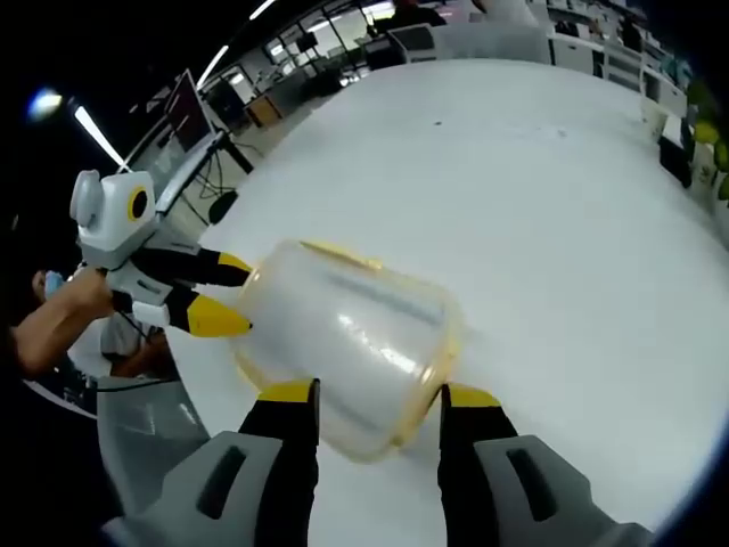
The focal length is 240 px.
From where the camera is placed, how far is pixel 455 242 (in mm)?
222

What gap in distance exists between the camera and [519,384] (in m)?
0.143

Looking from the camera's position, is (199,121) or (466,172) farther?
(199,121)

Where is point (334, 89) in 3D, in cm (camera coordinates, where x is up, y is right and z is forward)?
(369.4, -78.6, 366.5)

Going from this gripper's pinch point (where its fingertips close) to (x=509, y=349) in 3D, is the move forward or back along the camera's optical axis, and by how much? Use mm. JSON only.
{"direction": "forward", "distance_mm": 31}

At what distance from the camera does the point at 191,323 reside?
0.414ft

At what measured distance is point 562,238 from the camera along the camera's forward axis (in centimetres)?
17.8

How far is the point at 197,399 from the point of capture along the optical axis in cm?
25.4

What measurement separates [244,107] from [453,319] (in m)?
5.947

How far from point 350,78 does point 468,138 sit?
495.8 centimetres

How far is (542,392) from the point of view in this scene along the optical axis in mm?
132

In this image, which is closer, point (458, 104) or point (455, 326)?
point (455, 326)

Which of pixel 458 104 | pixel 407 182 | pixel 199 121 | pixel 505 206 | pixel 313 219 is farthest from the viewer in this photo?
pixel 199 121

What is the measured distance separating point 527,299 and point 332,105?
778mm

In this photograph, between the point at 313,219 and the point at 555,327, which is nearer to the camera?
the point at 555,327

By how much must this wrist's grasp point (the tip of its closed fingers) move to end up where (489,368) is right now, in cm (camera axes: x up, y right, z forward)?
(-1.4, 7.6, 3.1)

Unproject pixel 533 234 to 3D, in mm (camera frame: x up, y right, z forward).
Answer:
(41, 153, 193)

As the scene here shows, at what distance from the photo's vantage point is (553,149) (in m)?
0.229

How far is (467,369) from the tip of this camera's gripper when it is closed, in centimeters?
7.2

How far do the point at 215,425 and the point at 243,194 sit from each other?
0.502 meters

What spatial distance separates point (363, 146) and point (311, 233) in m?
0.197

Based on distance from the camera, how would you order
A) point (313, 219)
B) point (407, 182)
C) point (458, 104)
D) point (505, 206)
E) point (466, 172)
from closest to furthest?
point (505, 206) < point (466, 172) < point (407, 182) < point (313, 219) < point (458, 104)

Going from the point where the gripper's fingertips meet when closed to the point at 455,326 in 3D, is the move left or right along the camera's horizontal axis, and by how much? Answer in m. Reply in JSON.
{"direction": "right", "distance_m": 0.053}

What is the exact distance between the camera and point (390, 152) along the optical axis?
0.340 m

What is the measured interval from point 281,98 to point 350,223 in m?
5.104

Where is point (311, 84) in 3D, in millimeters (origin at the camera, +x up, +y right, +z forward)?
(3968, -1295, 3705)

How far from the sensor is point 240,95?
3585mm
